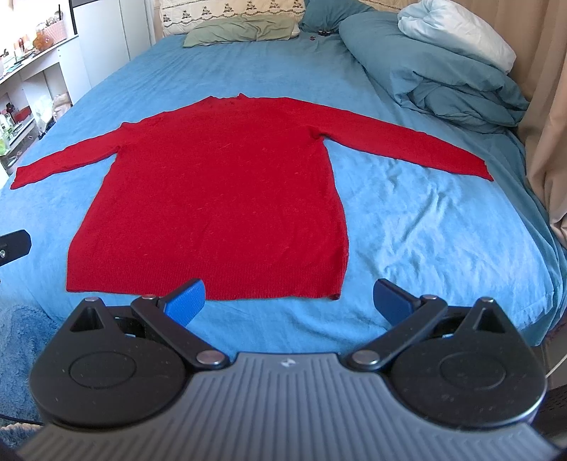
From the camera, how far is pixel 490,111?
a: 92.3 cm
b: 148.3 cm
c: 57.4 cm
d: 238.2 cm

c

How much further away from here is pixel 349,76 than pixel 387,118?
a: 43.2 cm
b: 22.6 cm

b

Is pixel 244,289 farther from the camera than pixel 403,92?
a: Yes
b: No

b

